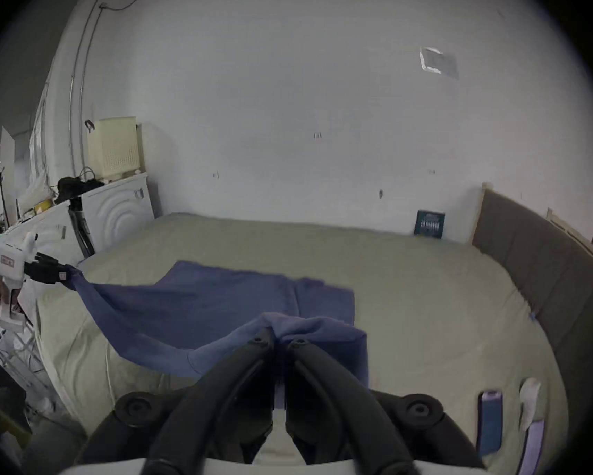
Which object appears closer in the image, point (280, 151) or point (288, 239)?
point (288, 239)

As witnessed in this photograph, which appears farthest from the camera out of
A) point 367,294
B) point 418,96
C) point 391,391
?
point 418,96

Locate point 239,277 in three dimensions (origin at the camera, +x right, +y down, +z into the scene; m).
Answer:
(-0.171, 0.120, 0.570)

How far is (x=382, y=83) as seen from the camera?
74.4 centimetres

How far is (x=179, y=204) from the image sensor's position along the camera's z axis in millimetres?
1210

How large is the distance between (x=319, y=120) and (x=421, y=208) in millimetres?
720

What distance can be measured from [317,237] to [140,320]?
2.390 feet

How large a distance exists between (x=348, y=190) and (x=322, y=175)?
15.6cm

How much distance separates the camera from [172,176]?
3.725ft

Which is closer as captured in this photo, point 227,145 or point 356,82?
point 356,82

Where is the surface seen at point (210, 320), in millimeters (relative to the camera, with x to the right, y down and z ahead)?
(-197, 190, 398)

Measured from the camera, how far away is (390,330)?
389mm

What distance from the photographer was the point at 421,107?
75.1 centimetres

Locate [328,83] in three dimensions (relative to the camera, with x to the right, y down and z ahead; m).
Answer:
(0.172, -0.775, 0.794)

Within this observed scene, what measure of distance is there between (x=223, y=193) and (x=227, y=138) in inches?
12.95

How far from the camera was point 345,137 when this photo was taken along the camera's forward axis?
90.0cm

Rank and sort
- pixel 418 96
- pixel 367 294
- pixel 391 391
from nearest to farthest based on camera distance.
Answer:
pixel 391 391 → pixel 367 294 → pixel 418 96

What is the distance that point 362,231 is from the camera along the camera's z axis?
3.111 ft

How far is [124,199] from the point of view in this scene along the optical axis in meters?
1.020

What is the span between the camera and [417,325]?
39.0 cm

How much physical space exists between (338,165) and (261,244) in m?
0.559

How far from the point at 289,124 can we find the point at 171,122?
2.591ft

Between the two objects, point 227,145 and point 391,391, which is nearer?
point 391,391
